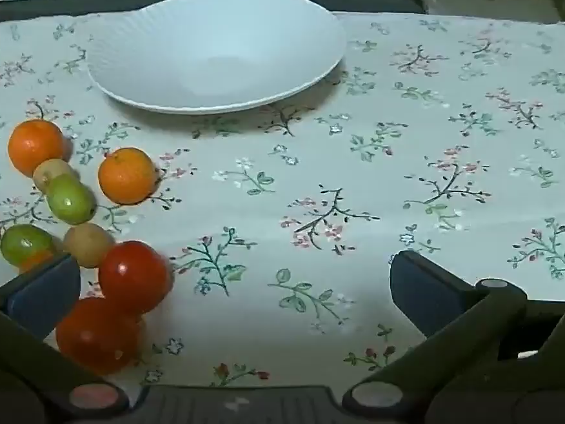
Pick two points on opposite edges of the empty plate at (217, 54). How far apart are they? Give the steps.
Real size ≈ 21.0 cm
Opposite edges: (88, 68), (345, 36)
Size in the image = √((345 - 88)² + (68 - 36)²) = 259 px
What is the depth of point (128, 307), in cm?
22.8
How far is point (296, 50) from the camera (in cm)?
40.7
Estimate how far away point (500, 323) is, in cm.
7.0
